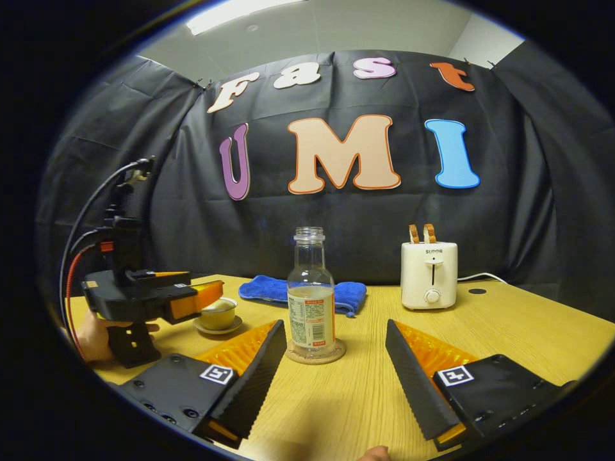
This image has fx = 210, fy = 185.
Checking: how far is the surface at (496, 196) from my camera right now?
490 millimeters
I need to know if the bottle at (311, 291) is closer than 100 millimeters to the camera. (Y/N)
N
How far is the surface at (272, 294) from where the picture was taken?
519 millimeters
Looking at this photo, what's the depth of the surface at (419, 229)?
612 millimeters
